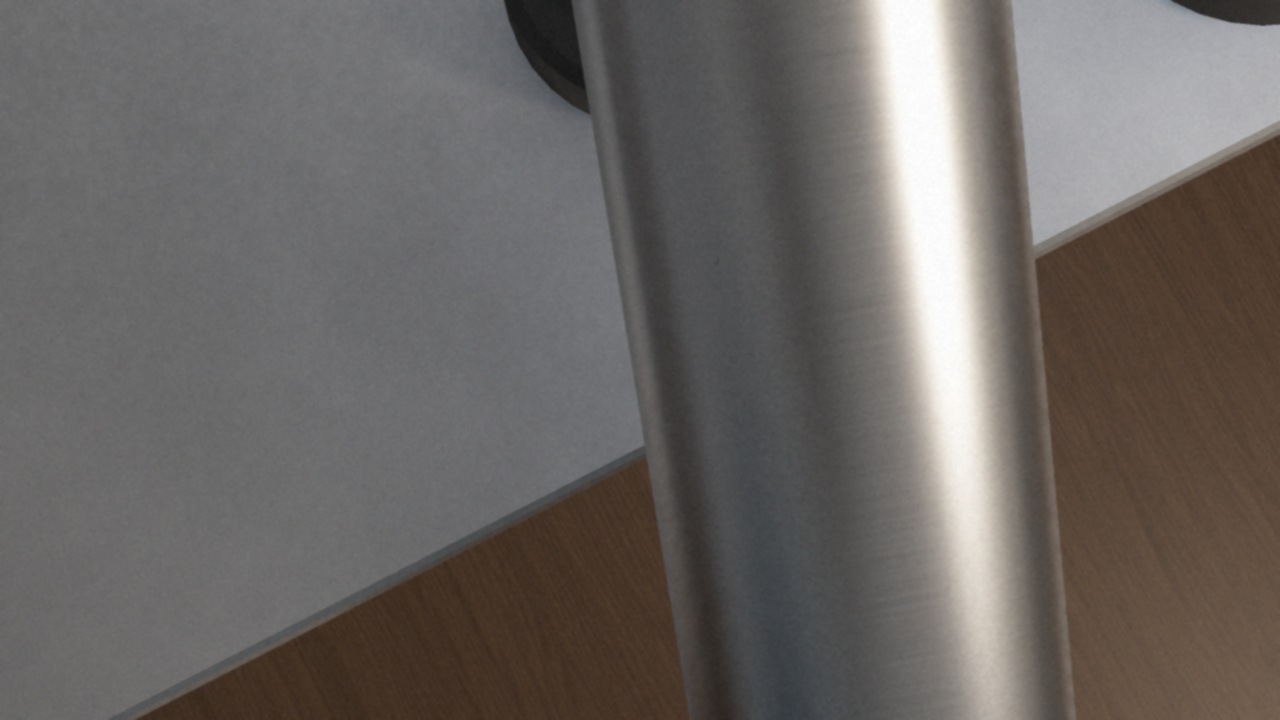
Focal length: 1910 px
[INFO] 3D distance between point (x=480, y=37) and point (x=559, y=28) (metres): 0.04
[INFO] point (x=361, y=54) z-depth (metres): 0.54
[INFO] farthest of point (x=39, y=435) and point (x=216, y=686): point (x=216, y=686)
